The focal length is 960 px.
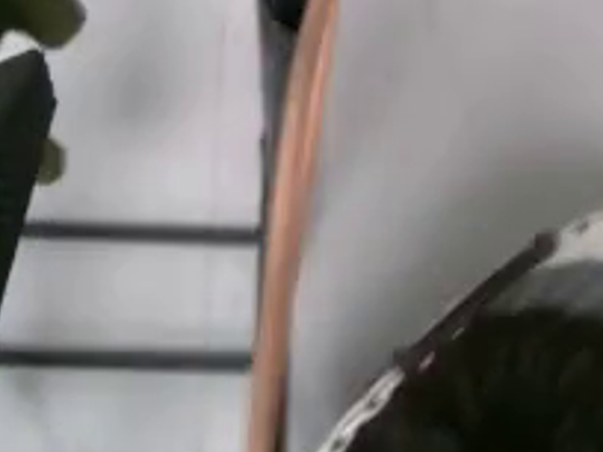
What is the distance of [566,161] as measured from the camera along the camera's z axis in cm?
119.7

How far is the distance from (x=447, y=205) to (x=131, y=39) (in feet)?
1.477

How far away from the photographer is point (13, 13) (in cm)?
61.9

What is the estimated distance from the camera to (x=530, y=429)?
1.095m

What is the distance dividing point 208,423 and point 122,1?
1.764ft

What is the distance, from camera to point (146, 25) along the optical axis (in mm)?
1215

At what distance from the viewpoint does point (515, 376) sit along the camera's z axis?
3.591 ft

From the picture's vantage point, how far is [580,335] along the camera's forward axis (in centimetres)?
101.7

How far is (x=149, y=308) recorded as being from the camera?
1.124 metres

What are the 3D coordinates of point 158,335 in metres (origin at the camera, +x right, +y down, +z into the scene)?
(-0.163, 0.121, 1.118)

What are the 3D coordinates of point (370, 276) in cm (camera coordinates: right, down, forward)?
(8.2, 5.7, 115.1)

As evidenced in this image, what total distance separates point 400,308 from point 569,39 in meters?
0.426

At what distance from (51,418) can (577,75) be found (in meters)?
0.765

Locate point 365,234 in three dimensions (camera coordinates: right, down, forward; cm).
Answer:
(7.6, 0.8, 116.2)

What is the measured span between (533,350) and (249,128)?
16.57 inches

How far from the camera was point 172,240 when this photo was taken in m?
1.138

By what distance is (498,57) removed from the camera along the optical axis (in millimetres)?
1227
